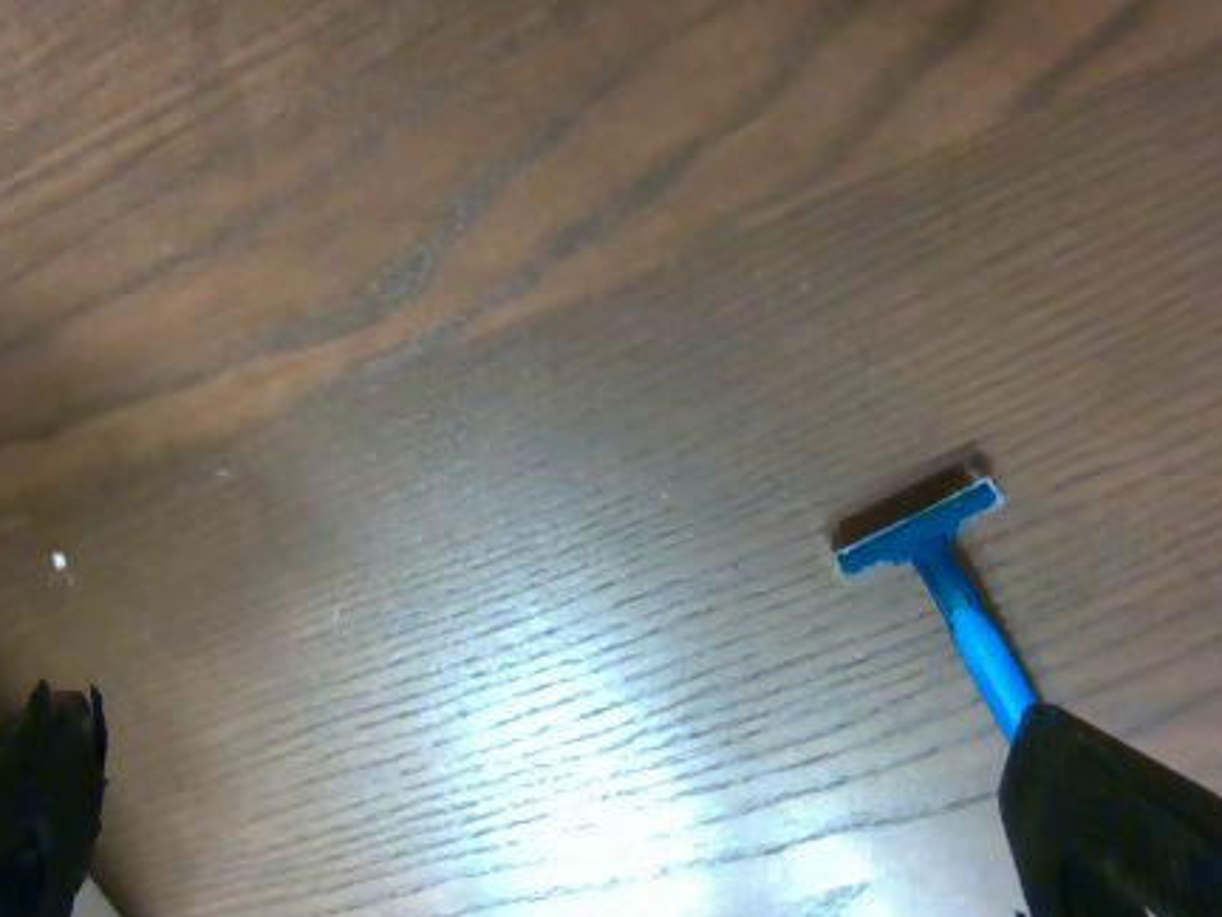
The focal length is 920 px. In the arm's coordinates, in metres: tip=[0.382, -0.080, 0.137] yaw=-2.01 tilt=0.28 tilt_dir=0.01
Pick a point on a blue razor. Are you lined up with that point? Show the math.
Blue razor: at (906, 530)
Where the gripper would land: (620, 470)
Offset right in the image ≈ 0.070 m
Offset up in the image ≈ -0.011 m
Image right, in the arm's axes = (cos(yaw), sin(yaw)) = (cos(-2.01), sin(-2.01)) = (-0.425, -0.905)
Image up, in the arm's axes = (-sin(yaw), cos(yaw)) = (0.905, -0.425)
Move = offset right × image right + offset up × image up = 0.070 × (-0.425, -0.905) + (-0.011) × (0.905, -0.425) = (-0.040, -0.059) m
New position = tip + move = (0.382, -0.080) + (-0.040, -0.059) = (0.342, -0.139) m
Distance to move = √((-0.040)² + (-0.059)²) = 0.071 m
Lined up (within 0.02 m)? 0.071 ≥ 0.02, so no
